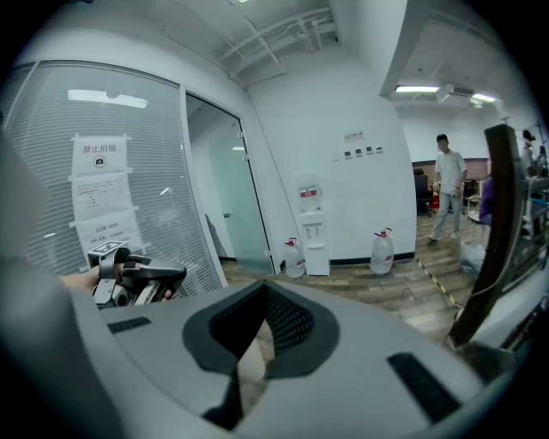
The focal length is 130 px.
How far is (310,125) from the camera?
4.555 ft

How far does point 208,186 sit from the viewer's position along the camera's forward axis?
223.9 cm

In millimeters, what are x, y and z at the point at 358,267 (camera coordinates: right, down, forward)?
(1144, 636, 1446)

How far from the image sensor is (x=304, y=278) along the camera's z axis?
5.135 feet

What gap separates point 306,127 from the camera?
1.415m

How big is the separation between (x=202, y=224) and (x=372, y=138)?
6.387ft

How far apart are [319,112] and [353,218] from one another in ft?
4.568

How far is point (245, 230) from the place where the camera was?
191.8 centimetres

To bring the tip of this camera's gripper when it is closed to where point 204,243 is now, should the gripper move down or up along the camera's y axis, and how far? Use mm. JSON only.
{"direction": "down", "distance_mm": 128}

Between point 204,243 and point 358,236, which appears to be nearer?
point 204,243

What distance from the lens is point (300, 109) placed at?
1378 millimetres

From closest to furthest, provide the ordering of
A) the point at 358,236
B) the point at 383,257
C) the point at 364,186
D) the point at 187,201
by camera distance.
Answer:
1. the point at 187,201
2. the point at 383,257
3. the point at 364,186
4. the point at 358,236

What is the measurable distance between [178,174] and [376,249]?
200.0 centimetres

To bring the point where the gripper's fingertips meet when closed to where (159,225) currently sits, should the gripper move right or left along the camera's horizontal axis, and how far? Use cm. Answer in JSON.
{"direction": "left", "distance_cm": 64.9}

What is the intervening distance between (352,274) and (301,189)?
120.5 centimetres

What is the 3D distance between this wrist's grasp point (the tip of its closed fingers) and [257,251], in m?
1.839

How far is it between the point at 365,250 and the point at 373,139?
1375 mm

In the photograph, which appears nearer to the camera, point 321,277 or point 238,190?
point 321,277

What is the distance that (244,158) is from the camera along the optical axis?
1598 mm

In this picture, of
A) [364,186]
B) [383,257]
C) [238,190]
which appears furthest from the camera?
[238,190]

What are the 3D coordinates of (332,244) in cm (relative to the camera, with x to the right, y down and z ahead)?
(82.9, 35.3, 162.1)

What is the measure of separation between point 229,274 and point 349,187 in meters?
2.211

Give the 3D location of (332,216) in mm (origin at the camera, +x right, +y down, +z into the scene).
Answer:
(784, -25, 1549)

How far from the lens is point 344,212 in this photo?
57.95 inches

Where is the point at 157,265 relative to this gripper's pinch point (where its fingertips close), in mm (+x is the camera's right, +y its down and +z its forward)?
(-167, 19, 49)

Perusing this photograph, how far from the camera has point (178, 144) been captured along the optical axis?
0.745 meters

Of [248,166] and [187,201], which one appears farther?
[248,166]
